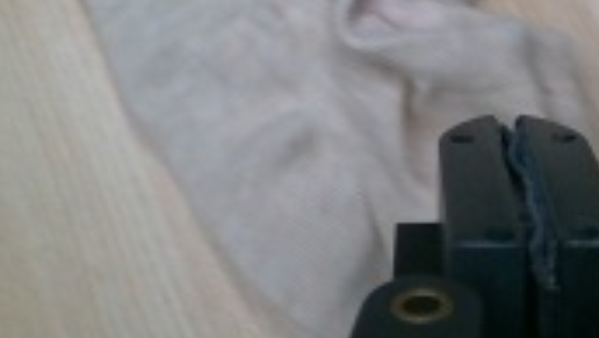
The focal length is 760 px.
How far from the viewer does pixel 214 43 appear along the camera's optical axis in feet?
0.604

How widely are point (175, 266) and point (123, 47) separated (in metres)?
0.055

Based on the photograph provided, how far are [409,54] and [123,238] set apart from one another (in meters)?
0.078

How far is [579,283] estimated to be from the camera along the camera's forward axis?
6.6cm

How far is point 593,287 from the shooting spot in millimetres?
66

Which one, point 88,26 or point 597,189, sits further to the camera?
point 88,26

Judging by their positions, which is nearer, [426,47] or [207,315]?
[426,47]

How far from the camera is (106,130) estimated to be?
0.189 m

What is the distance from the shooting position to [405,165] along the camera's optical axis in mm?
161

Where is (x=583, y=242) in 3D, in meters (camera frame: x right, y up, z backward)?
(0.026, -0.007, -0.066)

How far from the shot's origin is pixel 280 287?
0.166 m

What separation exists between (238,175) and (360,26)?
0.044 meters

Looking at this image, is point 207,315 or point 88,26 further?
point 88,26

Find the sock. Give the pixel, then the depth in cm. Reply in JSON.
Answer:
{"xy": [280, 36], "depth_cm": 17.9}

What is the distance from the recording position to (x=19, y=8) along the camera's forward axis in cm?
20.4

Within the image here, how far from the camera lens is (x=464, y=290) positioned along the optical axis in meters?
0.066

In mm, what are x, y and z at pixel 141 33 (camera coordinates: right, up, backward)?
(-37, 33, -191)

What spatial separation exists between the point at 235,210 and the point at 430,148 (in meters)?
0.046
